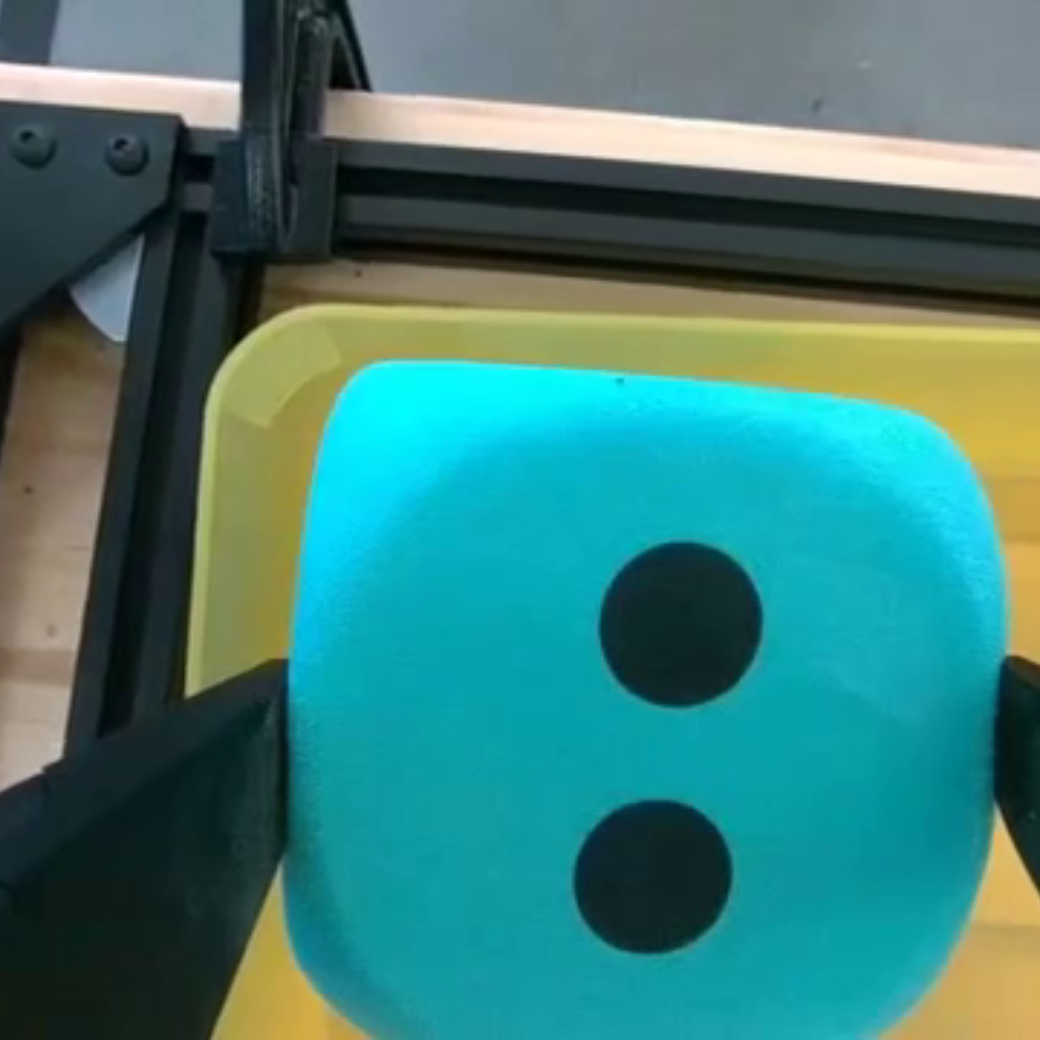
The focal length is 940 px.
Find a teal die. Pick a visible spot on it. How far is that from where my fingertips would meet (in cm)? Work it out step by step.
Where the fingertips would meet: pixel (649, 691), depth ≈ 11.0 cm
Teal die: pixel (639, 694), depth ≈ 9.7 cm
Forward = object depth − fingertip depth = 9.7 − 11.0 = -1.3 cm
Right of the fingertips ≈ -0.2 cm
Down from the fingertips ≈ -0.2 cm
Distance = √(forward² + right² + down²) = √((-1.3)² + (-0.2)² + (-0.2)²) = 1.3 cm
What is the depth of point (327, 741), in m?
0.095
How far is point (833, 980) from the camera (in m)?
0.098
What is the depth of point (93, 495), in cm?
20.8
